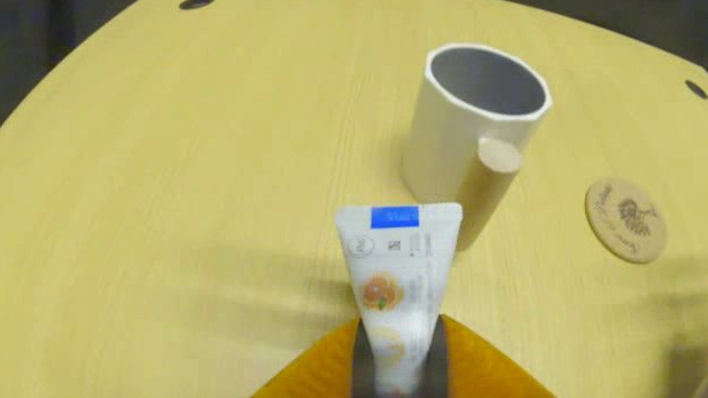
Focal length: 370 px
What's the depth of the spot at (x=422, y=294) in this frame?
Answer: Roughly 12.4 cm.
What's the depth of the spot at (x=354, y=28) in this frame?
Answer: Roughly 41.2 cm.
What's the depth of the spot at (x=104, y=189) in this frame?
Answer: Roughly 25.1 cm.
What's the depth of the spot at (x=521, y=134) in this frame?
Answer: Roughly 18.4 cm.
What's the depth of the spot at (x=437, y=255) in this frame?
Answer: Roughly 12.7 cm.
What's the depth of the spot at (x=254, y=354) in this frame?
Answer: Roughly 19.1 cm.
